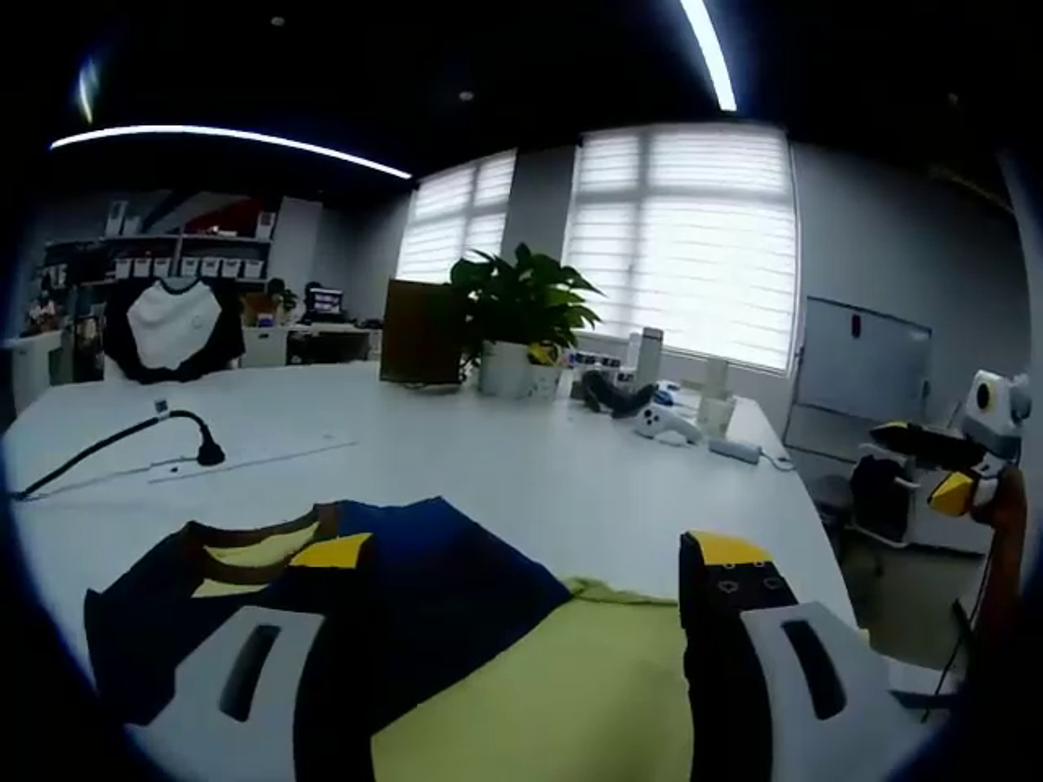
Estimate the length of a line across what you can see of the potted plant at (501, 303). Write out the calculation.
True size ≈ 33.5 cm
Opposite edges: (458, 261), (556, 357)
Size in the image = sqrt((556 - 458)^2 + (357 - 261)^2) = 137 px
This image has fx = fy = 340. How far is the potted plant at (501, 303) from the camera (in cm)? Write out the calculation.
Depth = focal length * true size / size in the image = 340 * 33.5 / 137 = 83.1 cm
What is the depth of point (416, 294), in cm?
78.8
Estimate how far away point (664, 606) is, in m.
0.190
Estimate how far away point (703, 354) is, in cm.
201.2
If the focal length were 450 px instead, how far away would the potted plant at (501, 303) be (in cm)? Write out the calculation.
Depth = focal length * true size / size in the image = 450 * 33.5 / 137 = 110.0 cm
